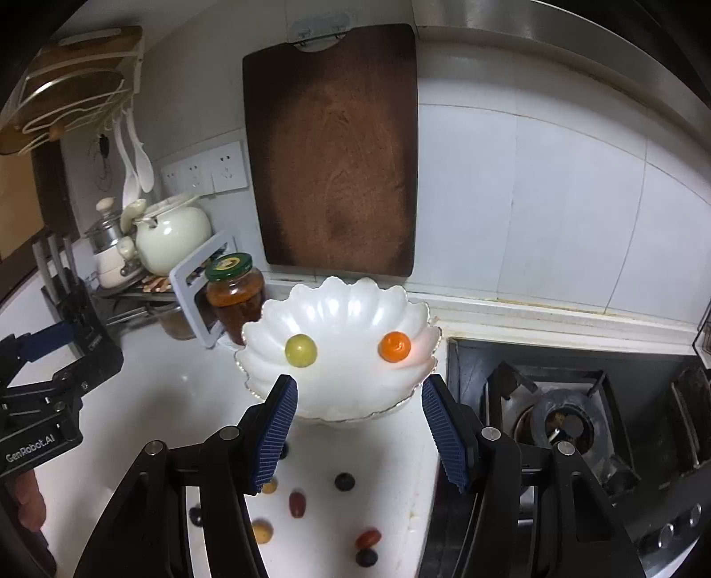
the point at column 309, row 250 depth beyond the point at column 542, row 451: 38.2 centimeters
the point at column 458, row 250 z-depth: 41.0 centimeters
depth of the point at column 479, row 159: 31.8 centimeters
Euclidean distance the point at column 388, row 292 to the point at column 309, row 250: 14.8 centimeters
